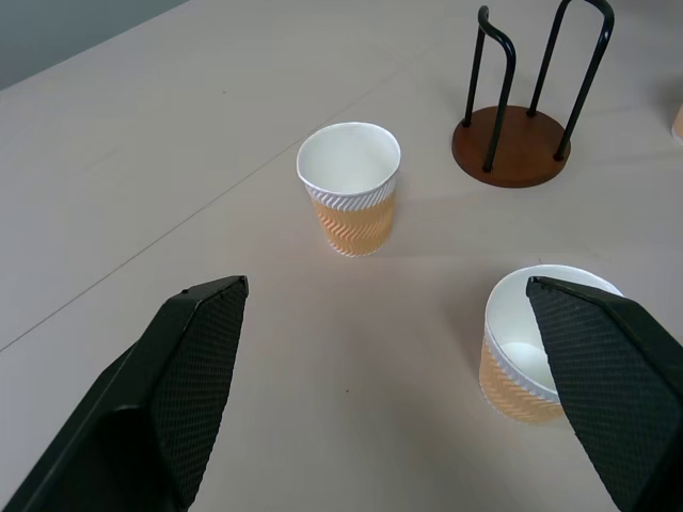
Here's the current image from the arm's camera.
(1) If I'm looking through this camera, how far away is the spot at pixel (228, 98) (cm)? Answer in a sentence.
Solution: Seen from the camera, the spot at pixel (228, 98) lies at a depth of 49.2cm.
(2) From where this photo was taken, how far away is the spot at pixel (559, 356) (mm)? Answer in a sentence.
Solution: The distance from the camera to the spot at pixel (559, 356) is 91mm.
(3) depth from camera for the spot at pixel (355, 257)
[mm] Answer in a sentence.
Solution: From where the picture was taken, the spot at pixel (355, 257) is about 347mm away.
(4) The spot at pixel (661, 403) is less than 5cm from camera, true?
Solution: Nope
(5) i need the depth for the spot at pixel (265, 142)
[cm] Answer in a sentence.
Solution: The depth of the spot at pixel (265, 142) is 43.9cm.
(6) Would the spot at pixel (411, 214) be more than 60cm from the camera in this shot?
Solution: Nope
